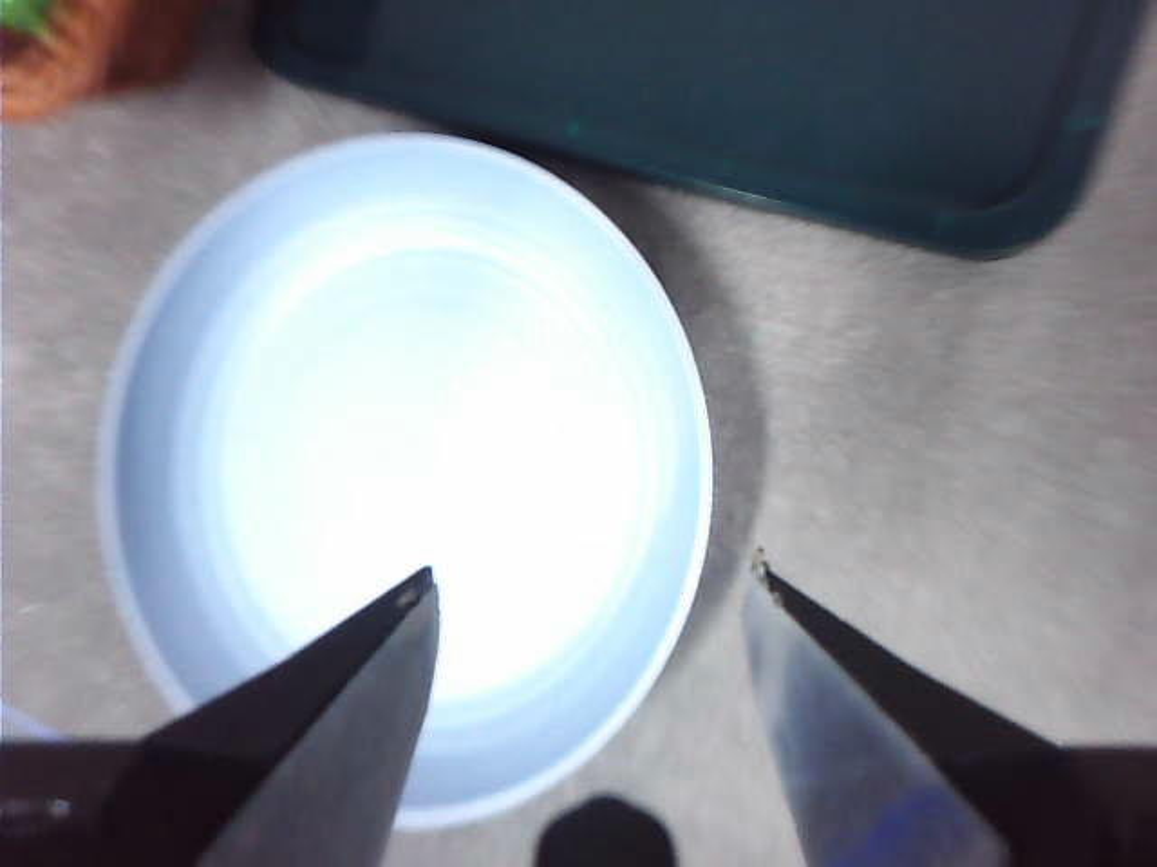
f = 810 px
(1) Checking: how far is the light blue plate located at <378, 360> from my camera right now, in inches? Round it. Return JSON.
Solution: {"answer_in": 10}
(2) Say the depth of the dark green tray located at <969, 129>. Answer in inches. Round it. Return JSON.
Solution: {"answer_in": 8}
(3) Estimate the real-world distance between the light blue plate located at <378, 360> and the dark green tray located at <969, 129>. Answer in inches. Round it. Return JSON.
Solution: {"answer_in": 7}
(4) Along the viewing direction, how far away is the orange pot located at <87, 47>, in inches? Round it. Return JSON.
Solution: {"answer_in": 9}
